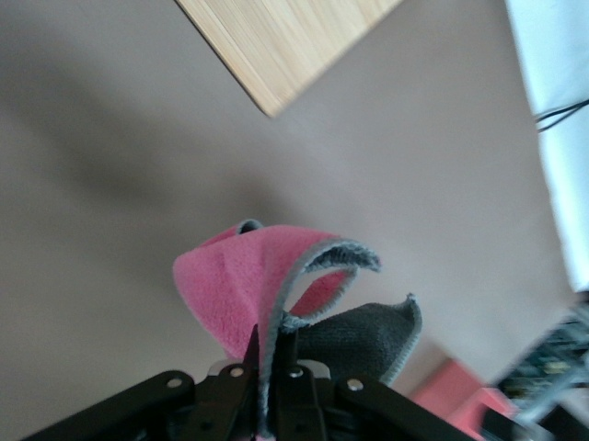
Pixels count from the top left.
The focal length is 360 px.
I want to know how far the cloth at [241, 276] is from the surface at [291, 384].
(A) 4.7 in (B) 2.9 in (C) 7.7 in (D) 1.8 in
B

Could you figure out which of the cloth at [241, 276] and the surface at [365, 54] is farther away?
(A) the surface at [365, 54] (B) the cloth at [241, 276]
A

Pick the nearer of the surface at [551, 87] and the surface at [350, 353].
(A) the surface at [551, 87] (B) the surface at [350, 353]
B

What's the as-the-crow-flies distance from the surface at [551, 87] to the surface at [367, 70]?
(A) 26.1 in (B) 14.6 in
B

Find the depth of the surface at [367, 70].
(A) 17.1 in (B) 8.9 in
A

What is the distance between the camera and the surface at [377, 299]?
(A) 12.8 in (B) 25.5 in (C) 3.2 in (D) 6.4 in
B

